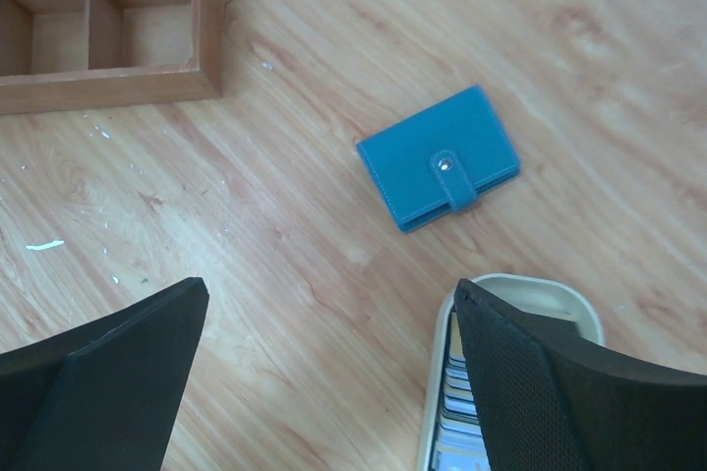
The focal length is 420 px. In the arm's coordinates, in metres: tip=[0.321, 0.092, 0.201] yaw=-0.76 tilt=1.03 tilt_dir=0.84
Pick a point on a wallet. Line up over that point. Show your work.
Wallet: at (442, 157)
Where the gripper would land: (347, 296)
Gap right in the image ≈ 0.071 m
Gap up in the image ≈ 0.101 m
Image right, in the arm's axes = (cos(yaw), sin(yaw)) = (cos(-0.76), sin(-0.76)) = (0.725, -0.689)
Image up, in the arm's axes = (-sin(yaw), cos(yaw)) = (0.689, 0.725)
Move = gap right · image right + gap up · image up = 0.071 · (0.725, -0.689) + 0.101 · (0.689, 0.725) = (0.121, 0.024) m
Goal = tip + move = (0.321, 0.092) + (0.121, 0.024) = (0.442, 0.116) m
Length of the move = √(0.121² + 0.024²) = 0.123 m
Lined up to begin with (within 0.02 m)? 0.123 ≥ 0.02, so no
